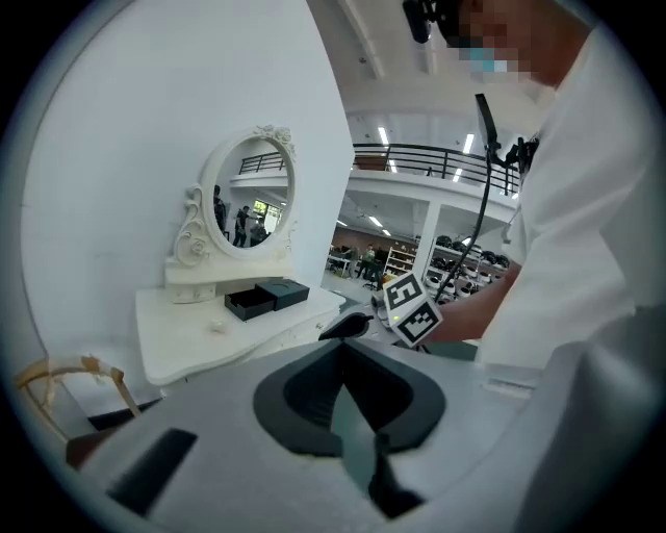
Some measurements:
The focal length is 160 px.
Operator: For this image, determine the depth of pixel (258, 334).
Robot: 49.3 centimeters
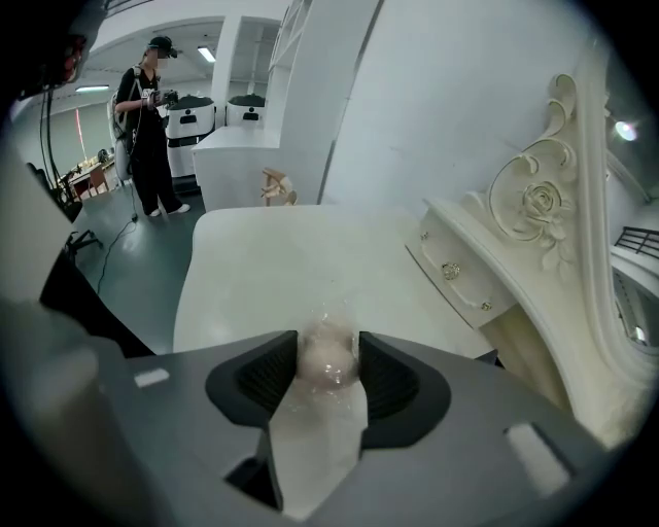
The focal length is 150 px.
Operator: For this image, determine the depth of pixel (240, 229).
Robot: 20.3 centimeters
